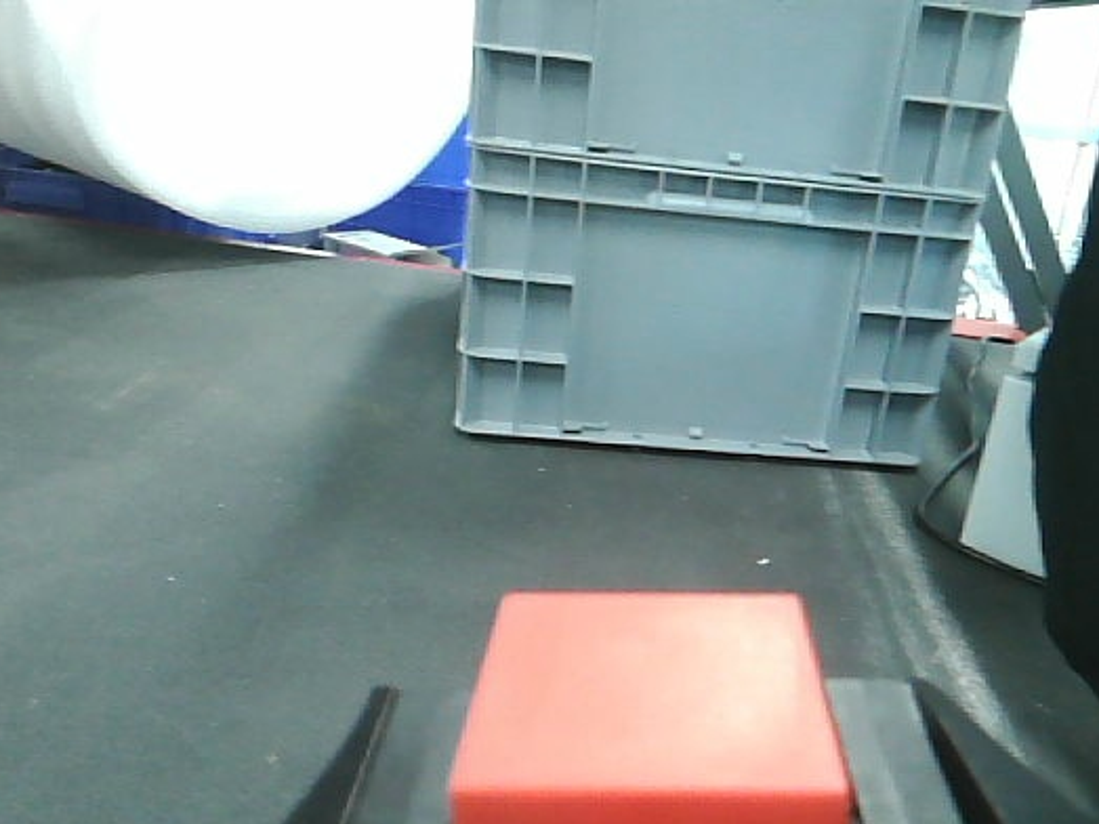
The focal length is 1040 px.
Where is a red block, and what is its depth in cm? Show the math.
Pixel: (650, 780)
Opposite edges: (450, 800), (852, 800)
Apparent span = 852 - 450 = 402 px
Actual span ≈ 3.3 cm
Depth = focal length · actual span / apparent span = 1040 · 3.3 / 402 = 8.5 cm
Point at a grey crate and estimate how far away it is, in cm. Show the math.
Pixel: (692, 276)
Opposite edges: (468, 288), (948, 338)
Apparent span = √((948 - 468)² + (338 - 288)²) = 483 px
Actual span ≈ 38.2 cm
Depth = focal length · actual span / apparent span = 1040 · 38.2 / 483 = 82.3 cm
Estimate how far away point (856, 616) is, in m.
0.641
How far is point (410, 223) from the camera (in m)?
1.629
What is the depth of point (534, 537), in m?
0.693
